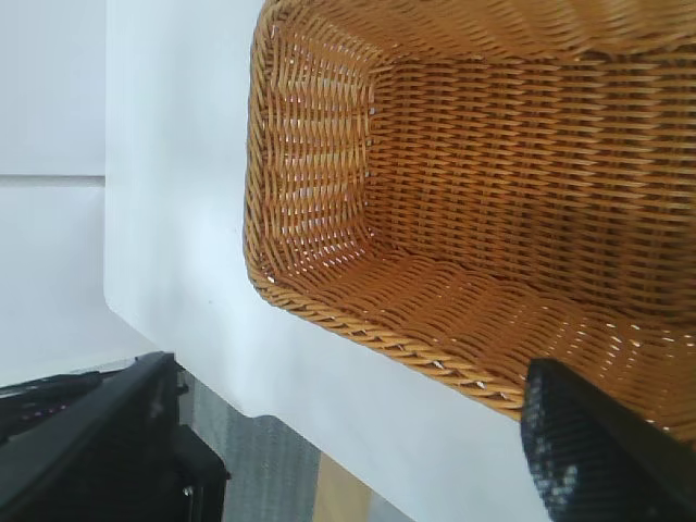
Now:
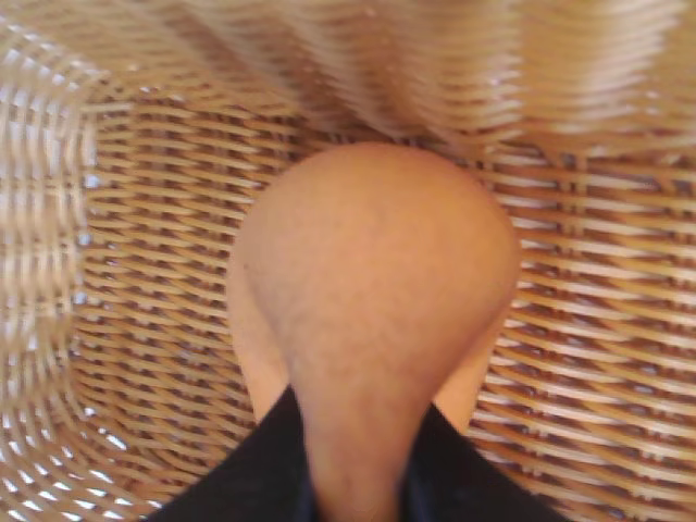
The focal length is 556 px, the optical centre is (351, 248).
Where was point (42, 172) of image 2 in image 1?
[350, 107]
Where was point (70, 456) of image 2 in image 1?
[364, 252]
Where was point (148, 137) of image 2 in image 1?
[401, 82]
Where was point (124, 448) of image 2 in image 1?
[390, 247]
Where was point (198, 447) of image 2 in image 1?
[429, 243]
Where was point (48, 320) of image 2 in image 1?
[353, 185]
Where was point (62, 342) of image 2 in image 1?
[359, 197]
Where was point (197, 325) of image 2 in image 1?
[427, 179]
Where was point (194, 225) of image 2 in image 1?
[424, 125]
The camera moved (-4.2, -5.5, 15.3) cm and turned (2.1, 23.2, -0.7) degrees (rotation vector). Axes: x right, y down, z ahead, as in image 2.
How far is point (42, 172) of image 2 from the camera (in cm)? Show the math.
Match in image 1: (350, 107)
Lens distortion: small
Corrected for the turn = (350, 107) rotated by (-2.1, -23.2, 0.7) degrees = (114, 116)
Disparity in x = 114 - 42 = 72 px
Pixels from centre = 114 - 351 = -237 px
Depth = (focal length * move right - pixels from centre * move ahead) / disparity = (556 * (-4.2) - (-237) * 15.3) / 72 = (-2335.2 - (-3626.1)) / 72 = 1290.9 / 72 = 17.9 cm
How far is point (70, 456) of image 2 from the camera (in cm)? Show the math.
Match in image 1: (364, 252)
Lens distortion: small
Corrected for the turn = (364, 252) rotated by (-2.1, -23.2, 0.7) degrees = (128, 272)
Disparity in y = 272 - 456 = -184 px
Pixels from centre = 272 - 248 = 24 px
Depth = (focal length * move down - pixels from centre * move ahead) / disparity = (556 * (-5.5) - 24 * 15.3) / (-184) = (-3058 - 367.2) / (-184) = -3425.2 / (-184) = 18.6 cm
